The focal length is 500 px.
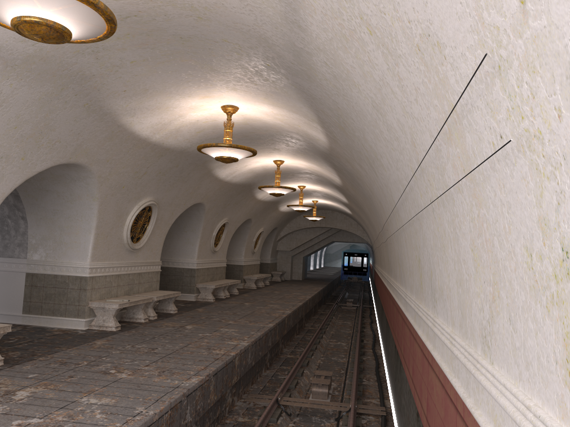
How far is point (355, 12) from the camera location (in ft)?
8.98

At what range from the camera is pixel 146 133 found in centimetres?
867

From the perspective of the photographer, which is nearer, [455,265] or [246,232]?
[455,265]

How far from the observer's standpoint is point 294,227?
90.3 feet

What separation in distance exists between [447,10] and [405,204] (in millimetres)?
3111

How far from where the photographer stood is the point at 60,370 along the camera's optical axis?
625 centimetres

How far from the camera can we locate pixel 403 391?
277 inches

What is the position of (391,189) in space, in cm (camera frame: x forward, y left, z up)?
(542, -116, 26)

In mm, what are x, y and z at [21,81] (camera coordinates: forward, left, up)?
(5776, 3039, 1526)

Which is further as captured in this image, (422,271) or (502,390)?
(422,271)

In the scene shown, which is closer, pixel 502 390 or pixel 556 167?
pixel 556 167

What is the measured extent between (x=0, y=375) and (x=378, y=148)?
5.06m

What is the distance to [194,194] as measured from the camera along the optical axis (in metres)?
13.0

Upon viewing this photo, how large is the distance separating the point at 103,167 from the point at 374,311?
59.0 feet

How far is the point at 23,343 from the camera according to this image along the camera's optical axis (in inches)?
305

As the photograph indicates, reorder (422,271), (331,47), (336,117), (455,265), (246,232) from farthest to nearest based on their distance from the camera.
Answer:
1. (246,232)
2. (336,117)
3. (422,271)
4. (331,47)
5. (455,265)

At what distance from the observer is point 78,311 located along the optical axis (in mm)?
9283

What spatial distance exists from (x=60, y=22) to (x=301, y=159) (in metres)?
9.21

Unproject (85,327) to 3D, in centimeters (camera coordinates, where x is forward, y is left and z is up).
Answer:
(928, 370, -212)

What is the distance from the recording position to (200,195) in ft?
44.0

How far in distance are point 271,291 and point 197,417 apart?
14.1m

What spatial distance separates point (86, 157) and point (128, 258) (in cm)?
344

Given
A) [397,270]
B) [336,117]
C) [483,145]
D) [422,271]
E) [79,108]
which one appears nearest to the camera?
[483,145]
